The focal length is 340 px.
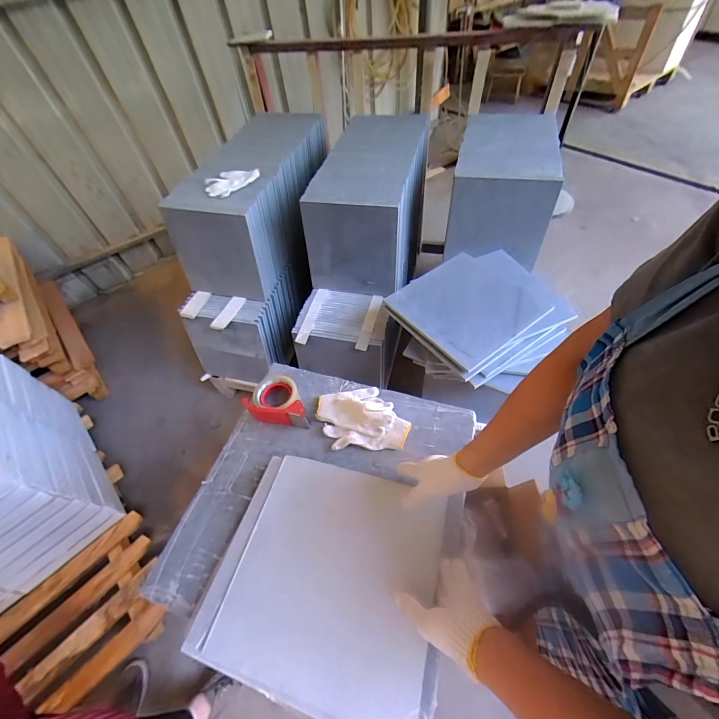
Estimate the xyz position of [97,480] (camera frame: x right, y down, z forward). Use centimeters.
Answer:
(-89.8, 41.4, 115.3)

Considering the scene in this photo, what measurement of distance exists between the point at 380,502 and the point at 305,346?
68.0 centimetres

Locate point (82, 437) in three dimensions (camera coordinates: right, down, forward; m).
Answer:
(-1.081, 0.303, 1.310)

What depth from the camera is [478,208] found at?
1085 millimetres

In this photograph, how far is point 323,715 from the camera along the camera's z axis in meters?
0.43

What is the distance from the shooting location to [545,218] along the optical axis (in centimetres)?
107.5

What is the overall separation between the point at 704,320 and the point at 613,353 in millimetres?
57

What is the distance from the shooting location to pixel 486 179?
1.06 m

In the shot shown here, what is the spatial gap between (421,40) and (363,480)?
1.74 metres

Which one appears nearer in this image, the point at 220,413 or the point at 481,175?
the point at 481,175

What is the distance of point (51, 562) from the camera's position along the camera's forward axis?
1039 millimetres

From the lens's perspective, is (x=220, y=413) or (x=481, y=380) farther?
(x=220, y=413)

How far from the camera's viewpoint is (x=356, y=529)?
540 mm

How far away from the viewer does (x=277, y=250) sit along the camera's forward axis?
1273 mm

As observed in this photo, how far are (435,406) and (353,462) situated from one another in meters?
0.22

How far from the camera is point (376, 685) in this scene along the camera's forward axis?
43.9 centimetres

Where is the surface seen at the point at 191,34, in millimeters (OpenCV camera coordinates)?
(-833, -1611, 1664)

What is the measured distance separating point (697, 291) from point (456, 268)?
772mm

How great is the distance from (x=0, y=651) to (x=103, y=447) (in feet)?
2.09

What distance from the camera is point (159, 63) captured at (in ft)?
5.53

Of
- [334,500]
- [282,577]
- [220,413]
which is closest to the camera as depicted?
[282,577]

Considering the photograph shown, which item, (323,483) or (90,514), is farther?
(90,514)

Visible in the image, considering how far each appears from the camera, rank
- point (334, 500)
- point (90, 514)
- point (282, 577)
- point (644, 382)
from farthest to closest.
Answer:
1. point (90, 514)
2. point (334, 500)
3. point (282, 577)
4. point (644, 382)
